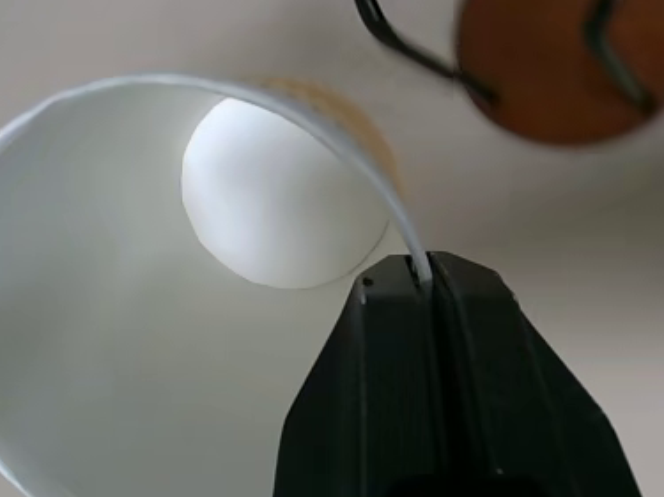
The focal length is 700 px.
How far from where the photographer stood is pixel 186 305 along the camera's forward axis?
0.162 meters

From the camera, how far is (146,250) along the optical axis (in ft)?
0.518

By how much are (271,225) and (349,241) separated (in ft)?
0.064

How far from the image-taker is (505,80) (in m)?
0.294

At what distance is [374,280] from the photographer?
0.280 feet

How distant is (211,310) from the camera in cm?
16.6

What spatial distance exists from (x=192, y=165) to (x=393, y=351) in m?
0.107

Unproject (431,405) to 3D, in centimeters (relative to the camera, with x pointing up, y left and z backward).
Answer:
(-1.5, -0.9, -6.6)

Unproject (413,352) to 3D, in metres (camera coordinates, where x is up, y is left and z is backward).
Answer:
(-0.010, -0.008, -0.071)

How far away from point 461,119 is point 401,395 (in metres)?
0.255

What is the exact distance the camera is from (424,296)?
0.266 ft

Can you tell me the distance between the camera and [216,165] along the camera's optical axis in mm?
167

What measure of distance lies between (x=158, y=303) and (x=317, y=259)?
0.134 ft

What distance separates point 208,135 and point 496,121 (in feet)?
0.560

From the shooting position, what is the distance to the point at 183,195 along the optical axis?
169 millimetres

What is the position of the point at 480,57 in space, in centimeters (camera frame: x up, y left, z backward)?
(8.3, -6.4, -29.8)

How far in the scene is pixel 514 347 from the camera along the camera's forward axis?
0.070 m
